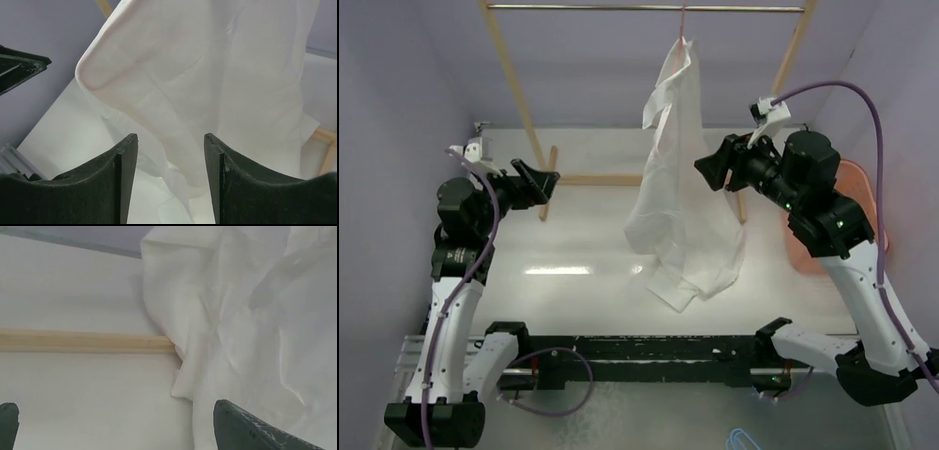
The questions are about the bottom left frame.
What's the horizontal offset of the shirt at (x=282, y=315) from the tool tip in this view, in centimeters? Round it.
19 centimeters to the right.
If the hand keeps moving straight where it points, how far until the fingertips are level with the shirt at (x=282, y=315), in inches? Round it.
Roughly 8 inches.
